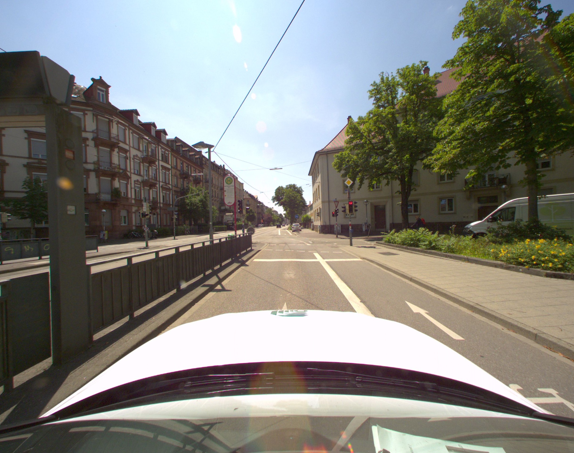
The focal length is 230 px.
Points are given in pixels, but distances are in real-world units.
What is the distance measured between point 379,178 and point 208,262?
2038cm

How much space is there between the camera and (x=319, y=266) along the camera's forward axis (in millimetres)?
8152

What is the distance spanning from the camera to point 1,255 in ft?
30.8

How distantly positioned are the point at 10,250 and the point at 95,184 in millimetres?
20658

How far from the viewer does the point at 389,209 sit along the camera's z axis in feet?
83.7

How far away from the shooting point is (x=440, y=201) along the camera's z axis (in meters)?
22.8

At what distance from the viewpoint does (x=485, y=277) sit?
17.7ft

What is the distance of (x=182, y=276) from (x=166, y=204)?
39.9 meters

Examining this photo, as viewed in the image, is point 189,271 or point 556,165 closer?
point 189,271

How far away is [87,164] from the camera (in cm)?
270

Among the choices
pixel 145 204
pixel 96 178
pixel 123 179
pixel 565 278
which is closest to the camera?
pixel 565 278

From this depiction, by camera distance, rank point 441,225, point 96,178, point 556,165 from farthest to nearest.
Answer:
point 96,178 > point 441,225 > point 556,165

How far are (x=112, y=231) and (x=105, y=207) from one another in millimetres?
3013

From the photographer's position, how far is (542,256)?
18.0 feet

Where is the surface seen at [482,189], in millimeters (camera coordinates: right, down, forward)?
(17441, -3267, 20221)

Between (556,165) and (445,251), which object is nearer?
(445,251)

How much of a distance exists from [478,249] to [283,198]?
5188 cm

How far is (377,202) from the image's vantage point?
2617cm

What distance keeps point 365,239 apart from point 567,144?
1465 centimetres

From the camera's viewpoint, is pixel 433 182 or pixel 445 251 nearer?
pixel 445 251

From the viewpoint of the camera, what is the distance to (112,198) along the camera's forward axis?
91.5ft

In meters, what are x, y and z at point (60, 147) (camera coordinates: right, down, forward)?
(-2.42, -0.83, 2.39)

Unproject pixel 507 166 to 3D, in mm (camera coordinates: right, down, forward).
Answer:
(8531, -2303, 8731)
